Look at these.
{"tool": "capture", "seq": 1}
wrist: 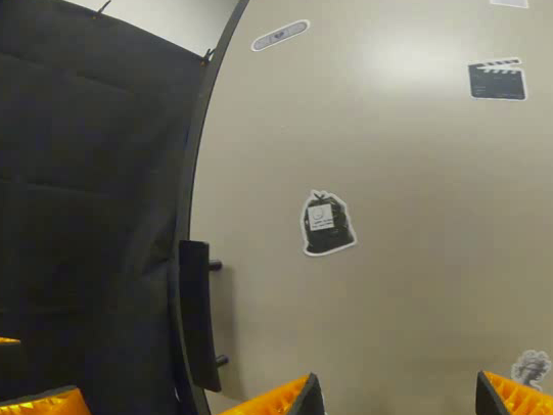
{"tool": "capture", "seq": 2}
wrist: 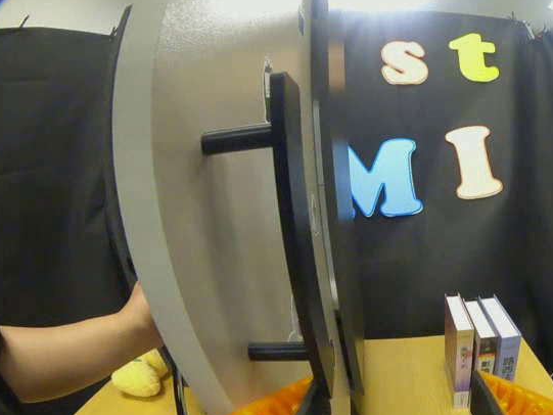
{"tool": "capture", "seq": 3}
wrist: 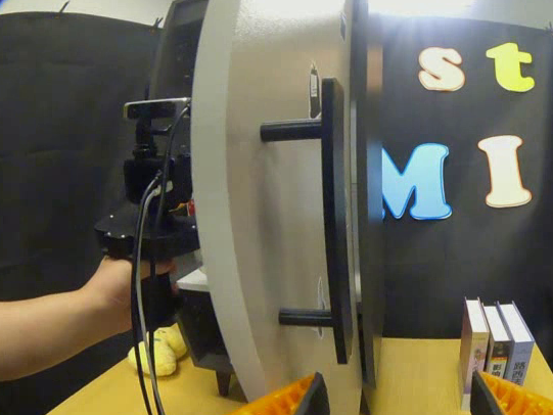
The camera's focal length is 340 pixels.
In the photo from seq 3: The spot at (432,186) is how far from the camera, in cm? 101.6
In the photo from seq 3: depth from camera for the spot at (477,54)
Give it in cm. 101.1
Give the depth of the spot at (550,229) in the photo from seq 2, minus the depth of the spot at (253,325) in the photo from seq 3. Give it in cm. 66.3
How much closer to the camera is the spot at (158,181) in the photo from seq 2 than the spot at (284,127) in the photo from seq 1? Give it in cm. 20.7
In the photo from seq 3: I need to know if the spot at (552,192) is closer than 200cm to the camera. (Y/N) Y
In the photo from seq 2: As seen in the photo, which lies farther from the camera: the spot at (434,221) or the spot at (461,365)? spot at (434,221)
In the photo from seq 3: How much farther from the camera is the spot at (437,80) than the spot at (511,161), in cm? 15.2
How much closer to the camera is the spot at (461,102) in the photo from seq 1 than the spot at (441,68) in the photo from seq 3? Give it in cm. 84.6
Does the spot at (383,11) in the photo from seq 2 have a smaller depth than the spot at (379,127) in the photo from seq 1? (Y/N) N
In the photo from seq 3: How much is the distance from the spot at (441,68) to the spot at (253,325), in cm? 131.6
